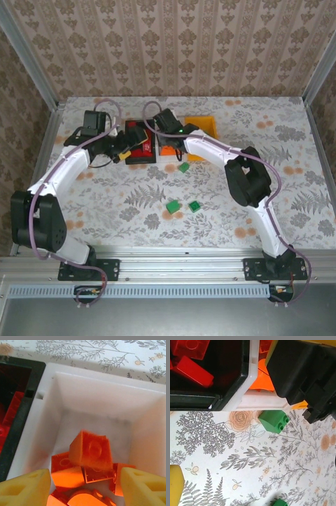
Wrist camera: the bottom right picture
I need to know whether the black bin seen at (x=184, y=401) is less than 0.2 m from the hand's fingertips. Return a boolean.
true

